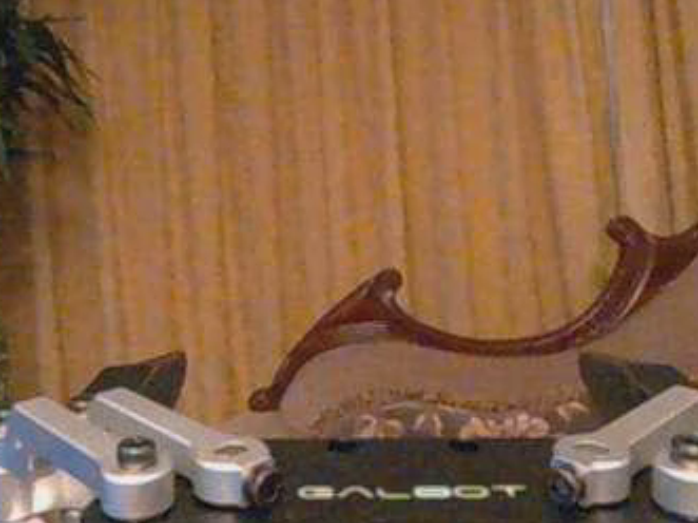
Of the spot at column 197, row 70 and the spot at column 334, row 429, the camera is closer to the spot at column 334, row 429.
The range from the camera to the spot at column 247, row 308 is 8.3 feet.
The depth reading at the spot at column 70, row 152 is 8.1 feet.
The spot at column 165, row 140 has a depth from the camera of 8.1 feet.
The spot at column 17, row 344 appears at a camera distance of 8.1 feet.
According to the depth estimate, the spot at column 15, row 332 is 8.1 feet from the camera.
